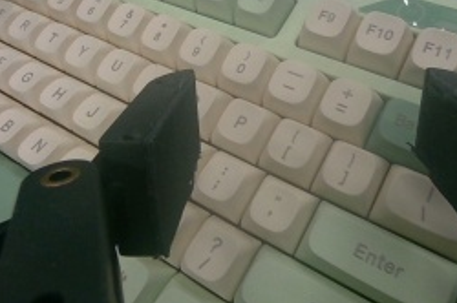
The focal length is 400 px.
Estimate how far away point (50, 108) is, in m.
0.144
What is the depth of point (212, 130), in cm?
13.1
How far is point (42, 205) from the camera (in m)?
0.060
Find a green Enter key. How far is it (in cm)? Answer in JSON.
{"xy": [379, 254], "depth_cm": 10.1}
